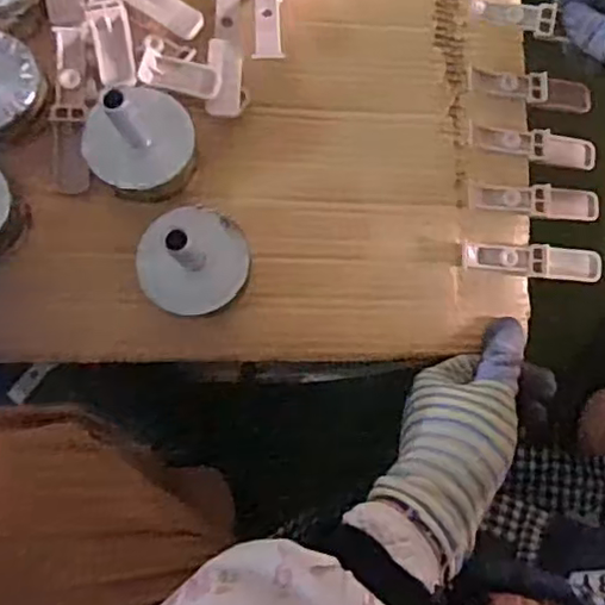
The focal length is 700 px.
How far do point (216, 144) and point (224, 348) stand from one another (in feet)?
0.42

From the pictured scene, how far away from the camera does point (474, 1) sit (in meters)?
0.43

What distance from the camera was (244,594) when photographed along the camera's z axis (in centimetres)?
32.6

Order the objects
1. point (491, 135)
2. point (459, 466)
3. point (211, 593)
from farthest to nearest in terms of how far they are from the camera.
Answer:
point (491, 135) → point (459, 466) → point (211, 593)

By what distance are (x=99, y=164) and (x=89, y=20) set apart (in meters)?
0.09

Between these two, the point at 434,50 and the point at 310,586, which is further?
the point at 434,50

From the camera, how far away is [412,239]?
455 mm

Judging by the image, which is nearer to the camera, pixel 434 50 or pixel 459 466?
pixel 459 466

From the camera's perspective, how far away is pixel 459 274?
1.483 ft

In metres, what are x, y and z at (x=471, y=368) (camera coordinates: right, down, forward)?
(0.108, 0.040, 0.440)

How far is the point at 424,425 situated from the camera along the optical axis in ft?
1.34

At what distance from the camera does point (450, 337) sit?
45.7 cm

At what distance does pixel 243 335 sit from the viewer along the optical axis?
0.46 meters

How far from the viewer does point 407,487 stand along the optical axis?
37.6cm

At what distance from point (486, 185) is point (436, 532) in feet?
0.70

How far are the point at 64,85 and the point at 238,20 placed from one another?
113 mm

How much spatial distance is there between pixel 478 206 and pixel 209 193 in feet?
0.57

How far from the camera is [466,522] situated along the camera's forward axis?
1.274 ft

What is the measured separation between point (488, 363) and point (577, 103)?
199mm

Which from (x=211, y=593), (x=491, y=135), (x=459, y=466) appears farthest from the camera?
(x=491, y=135)

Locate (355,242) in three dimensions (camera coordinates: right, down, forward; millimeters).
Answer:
(36, -41, 460)

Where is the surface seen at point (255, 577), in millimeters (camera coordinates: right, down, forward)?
(-17, 117, 332)
